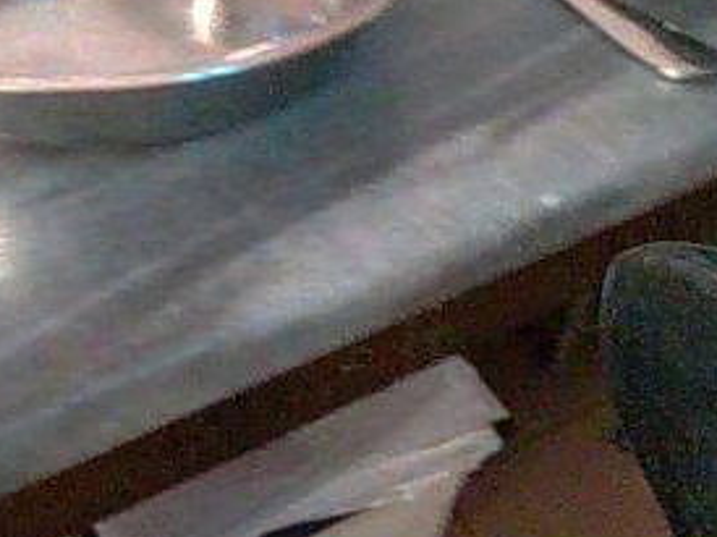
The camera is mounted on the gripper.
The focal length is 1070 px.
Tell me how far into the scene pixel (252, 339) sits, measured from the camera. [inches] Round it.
8 inches
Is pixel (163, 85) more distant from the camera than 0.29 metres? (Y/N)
N
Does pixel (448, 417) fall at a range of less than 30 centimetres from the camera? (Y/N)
N
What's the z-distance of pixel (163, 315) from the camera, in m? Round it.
0.20 metres
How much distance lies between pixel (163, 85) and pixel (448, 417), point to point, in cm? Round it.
62 centimetres
